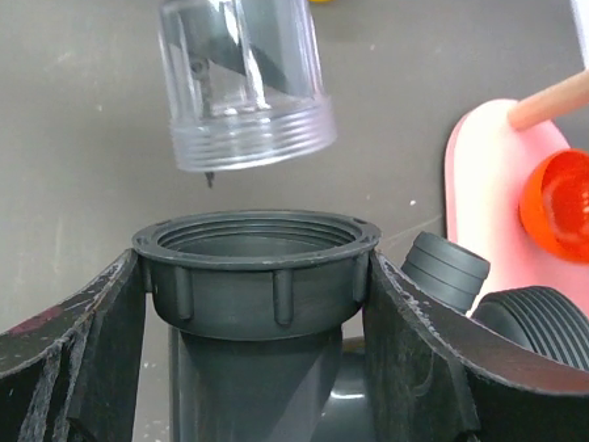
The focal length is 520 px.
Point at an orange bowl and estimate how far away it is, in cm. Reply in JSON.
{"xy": [563, 209], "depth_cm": 50.6}
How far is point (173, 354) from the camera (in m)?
0.138
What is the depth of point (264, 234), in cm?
16.7
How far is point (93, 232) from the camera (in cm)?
40.1
